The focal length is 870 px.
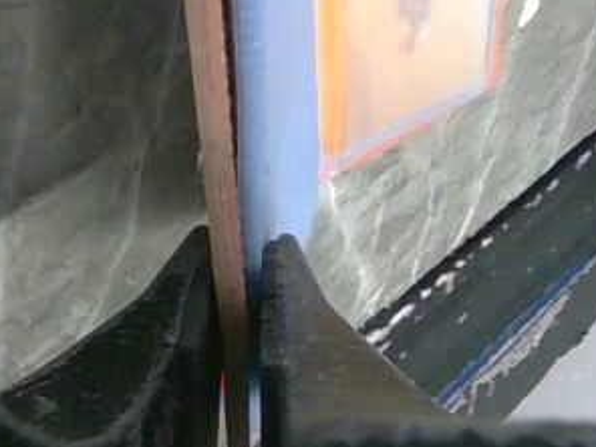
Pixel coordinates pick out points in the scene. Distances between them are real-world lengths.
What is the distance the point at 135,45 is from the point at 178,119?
0.069 ft

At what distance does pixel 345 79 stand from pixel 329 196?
0.039 m

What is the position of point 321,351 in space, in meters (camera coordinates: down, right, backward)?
(0.014, 0.002, -0.095)

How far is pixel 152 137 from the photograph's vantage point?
169mm

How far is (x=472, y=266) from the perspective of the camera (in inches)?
11.78

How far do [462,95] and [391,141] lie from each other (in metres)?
0.024

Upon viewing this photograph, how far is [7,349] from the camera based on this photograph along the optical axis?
0.550 ft

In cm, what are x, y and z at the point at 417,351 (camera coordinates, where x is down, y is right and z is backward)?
(4.2, 4.0, -29.6)

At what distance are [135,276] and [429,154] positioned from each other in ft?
0.329

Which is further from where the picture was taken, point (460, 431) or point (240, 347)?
point (240, 347)

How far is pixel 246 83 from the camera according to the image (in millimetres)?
118

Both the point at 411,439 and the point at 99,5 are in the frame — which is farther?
the point at 99,5

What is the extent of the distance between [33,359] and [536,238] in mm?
211

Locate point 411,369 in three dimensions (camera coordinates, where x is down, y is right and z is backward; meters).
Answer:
(0.048, 0.038, -0.298)

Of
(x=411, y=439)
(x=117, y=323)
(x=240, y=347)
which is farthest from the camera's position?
(x=240, y=347)

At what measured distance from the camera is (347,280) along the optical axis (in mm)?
246

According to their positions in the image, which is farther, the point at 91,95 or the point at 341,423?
the point at 91,95

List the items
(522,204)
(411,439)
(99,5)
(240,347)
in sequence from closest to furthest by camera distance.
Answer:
(411,439) → (240,347) → (99,5) → (522,204)

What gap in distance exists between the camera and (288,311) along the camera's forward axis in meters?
0.107

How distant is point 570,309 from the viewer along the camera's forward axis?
1.234 feet

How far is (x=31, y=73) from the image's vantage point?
14.3 cm

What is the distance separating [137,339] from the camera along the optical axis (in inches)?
3.81
